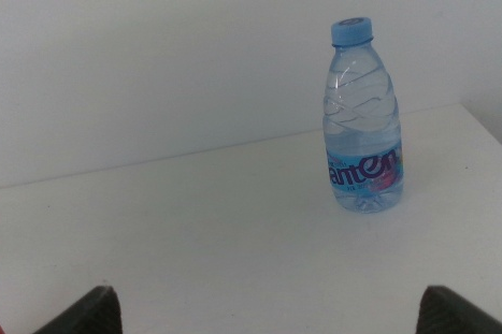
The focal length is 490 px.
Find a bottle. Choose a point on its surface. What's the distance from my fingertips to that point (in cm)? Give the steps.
Where the fingertips would meet: pixel (269, 321), depth ~ 11.9 cm
Bottle: pixel (361, 105), depth ~ 38.9 cm
Ahead = object depth - fingertip depth = 38.9 - 11.9 = 27.0 cm
Right of the fingertips ~ 8.8 cm
Down from the fingertips ~ -10.1 cm
Straight-line distance = sqrt(ahead**2 + right**2 + down**2) = sqrt(27.0**2 + 8.8**2 + (-10.1)**2) = 30.1 cm
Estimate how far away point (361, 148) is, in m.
0.404
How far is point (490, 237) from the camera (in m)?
0.375
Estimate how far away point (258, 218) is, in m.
0.474
